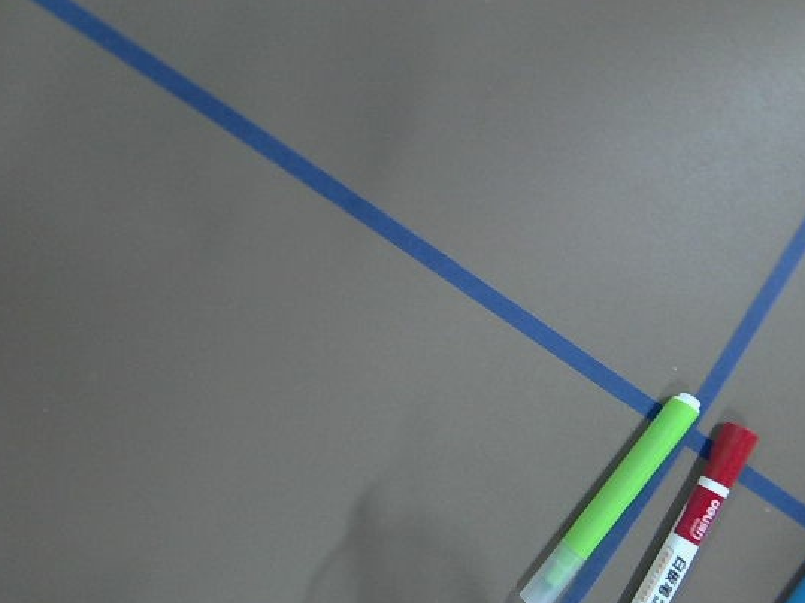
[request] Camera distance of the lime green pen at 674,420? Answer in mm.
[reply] 347 mm
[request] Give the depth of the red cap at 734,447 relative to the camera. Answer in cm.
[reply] 35.1 cm
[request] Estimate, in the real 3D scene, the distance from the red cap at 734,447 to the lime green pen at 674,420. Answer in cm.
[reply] 3.6 cm
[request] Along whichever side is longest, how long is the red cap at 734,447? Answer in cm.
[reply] 3.0 cm
